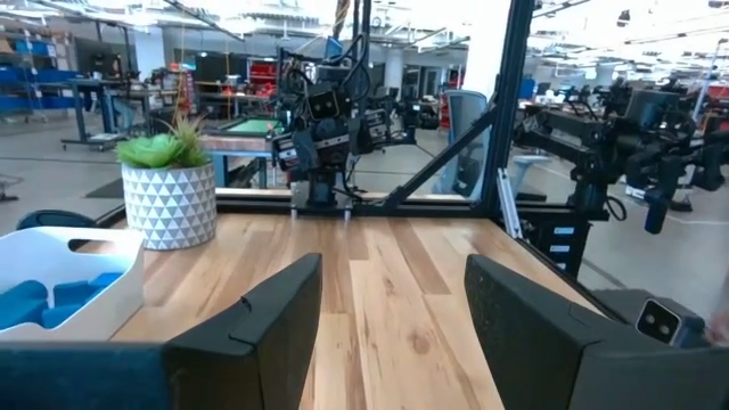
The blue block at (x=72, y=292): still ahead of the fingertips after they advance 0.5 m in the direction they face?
Nope.
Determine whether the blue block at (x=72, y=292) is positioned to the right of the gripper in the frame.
Nope.
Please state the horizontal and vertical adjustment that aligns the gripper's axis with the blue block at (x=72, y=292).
0.331 m left; 0.165 m down.
